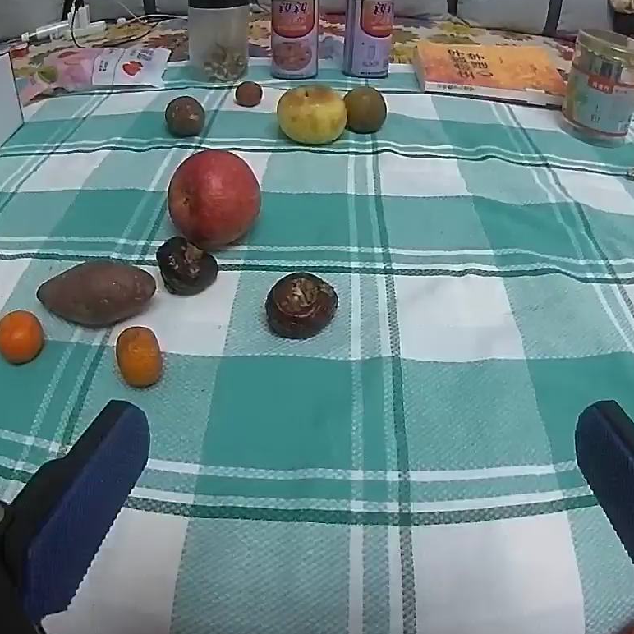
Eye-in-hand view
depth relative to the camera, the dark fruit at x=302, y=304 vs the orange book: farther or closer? Closer
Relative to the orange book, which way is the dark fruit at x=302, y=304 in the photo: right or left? Left
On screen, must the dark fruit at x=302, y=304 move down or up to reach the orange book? Up
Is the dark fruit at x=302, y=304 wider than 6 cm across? Nope
